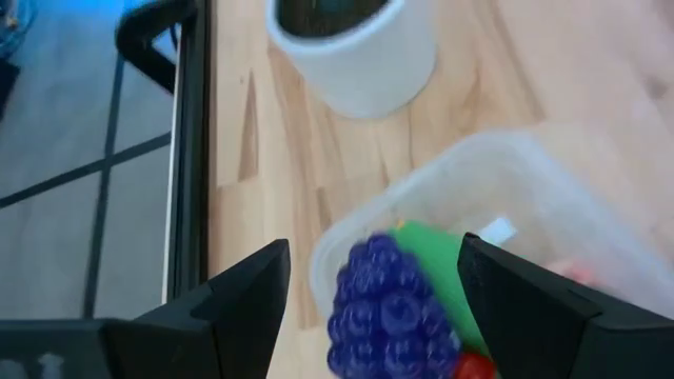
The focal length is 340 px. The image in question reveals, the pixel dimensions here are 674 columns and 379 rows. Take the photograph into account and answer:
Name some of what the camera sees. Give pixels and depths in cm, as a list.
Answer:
- tupperware (528, 173): 19.3 cm

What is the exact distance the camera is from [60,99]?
206.3cm

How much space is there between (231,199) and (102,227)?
1.641m

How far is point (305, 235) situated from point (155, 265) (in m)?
1.361

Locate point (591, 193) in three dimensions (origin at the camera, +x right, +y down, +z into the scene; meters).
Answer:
(0.132, 0.000, 0.178)

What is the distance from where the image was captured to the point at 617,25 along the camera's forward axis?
0.199 meters

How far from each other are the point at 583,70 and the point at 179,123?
29.4 centimetres

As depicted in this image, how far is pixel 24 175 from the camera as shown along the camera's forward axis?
1.949 meters

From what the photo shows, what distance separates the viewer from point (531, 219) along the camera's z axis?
0.185 metres

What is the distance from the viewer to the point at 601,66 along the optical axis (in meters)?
0.195

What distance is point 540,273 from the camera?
0.078 m

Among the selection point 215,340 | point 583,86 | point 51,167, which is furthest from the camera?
point 51,167

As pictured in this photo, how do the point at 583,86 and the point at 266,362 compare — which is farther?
the point at 583,86

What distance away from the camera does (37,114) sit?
2116 millimetres

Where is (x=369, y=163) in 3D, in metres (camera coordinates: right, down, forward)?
(0.019, -0.020, 0.232)

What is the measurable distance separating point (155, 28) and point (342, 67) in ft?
0.810

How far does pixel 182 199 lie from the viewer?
0.263 m

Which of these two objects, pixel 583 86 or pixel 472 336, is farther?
pixel 583 86
